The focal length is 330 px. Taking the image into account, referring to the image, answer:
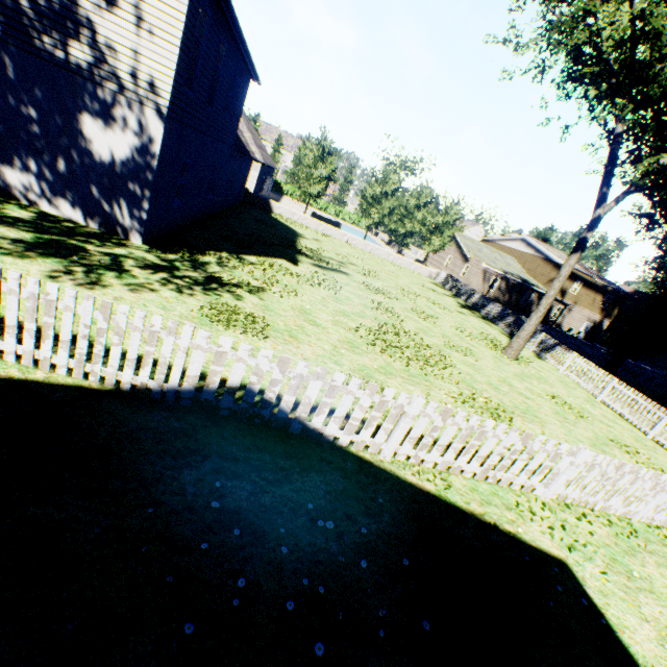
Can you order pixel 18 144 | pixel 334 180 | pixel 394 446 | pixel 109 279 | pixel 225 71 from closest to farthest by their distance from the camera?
pixel 394 446
pixel 109 279
pixel 18 144
pixel 225 71
pixel 334 180

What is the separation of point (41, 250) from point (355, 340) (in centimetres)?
777

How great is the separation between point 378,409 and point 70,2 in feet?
36.6

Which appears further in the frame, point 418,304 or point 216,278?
point 418,304

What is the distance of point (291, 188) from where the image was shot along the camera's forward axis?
58.6 meters

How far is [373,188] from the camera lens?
32531mm

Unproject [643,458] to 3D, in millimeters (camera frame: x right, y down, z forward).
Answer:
(10292, 4134, 11070)

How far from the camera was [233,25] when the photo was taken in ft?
34.1

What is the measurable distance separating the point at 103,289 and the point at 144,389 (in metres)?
3.47

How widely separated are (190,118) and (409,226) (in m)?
35.1

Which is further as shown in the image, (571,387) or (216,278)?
(571,387)

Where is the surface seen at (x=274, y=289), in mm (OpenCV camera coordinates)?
(-1971, -1483, 11164)

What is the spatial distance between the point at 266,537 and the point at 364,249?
30944 millimetres

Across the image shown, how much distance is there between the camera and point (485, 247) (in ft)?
149

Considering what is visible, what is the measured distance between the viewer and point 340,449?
538cm

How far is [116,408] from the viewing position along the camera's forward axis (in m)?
4.34

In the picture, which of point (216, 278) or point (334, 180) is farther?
point (334, 180)

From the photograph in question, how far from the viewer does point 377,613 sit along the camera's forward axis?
3.40m

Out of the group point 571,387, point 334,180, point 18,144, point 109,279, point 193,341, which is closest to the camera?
point 193,341

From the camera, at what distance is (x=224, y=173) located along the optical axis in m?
17.7

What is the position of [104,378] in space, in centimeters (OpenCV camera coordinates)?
(-322, 64, 470)

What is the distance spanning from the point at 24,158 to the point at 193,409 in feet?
29.7

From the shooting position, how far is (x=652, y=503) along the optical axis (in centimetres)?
690
